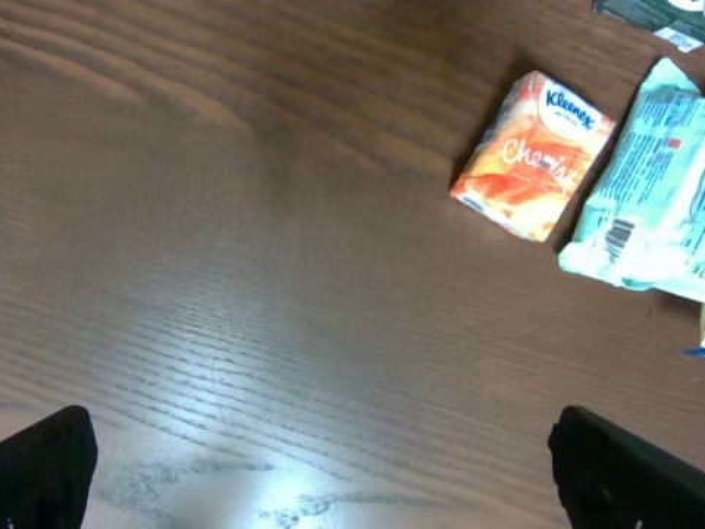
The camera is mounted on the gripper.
> Explaining to a person looking back at the camera: is the green packet at 686,30 on their right or left relative to the orange Kleenex pack?
Left
> Is the orange Kleenex pack's pixel column index in the image higher than the green packet at 686,30's?
No
